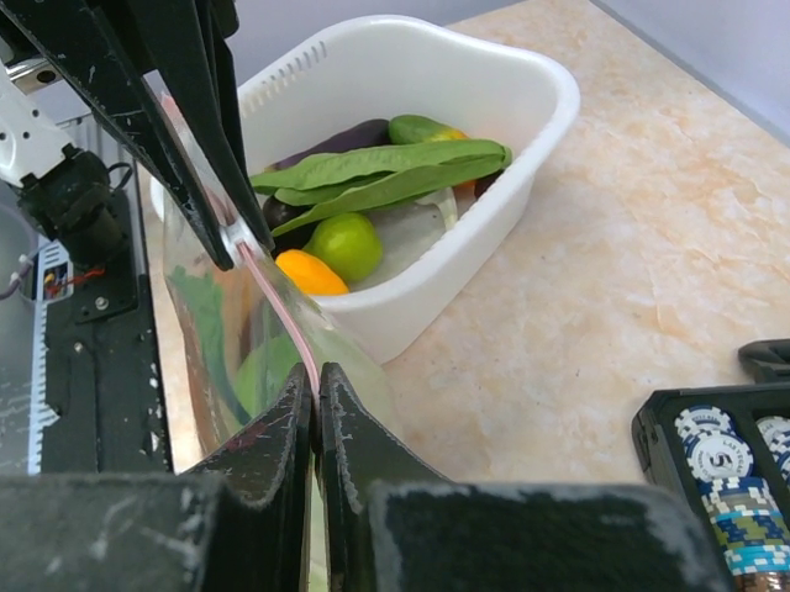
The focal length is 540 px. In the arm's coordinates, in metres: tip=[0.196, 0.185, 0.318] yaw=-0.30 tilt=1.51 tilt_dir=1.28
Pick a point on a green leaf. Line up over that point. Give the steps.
Green leaf: pixel (411, 184)
Where the gripper would land: (379, 572)
Gap right in the image: about 0.052 m
Gap up in the image: about 0.323 m
Image right, in the arm's axes = (cos(yaw), sin(yaw)) = (cos(-0.30), sin(-0.30)) = (0.955, -0.296)
Image up, in the arm's axes = (-sin(yaw), cos(yaw)) = (0.296, 0.955)
Move = gap right * image right + gap up * image up = 0.052 * (0.955, -0.296) + 0.323 * (0.296, 0.955) = (0.145, 0.293) m
Target = tip + move = (0.196, 0.185) + (0.145, 0.293) = (0.341, 0.478) m
Distance to move = sqrt(0.145^2 + 0.293^2) = 0.327 m
Lined up already (within 0.02 m)? 0.327 >= 0.02, so no
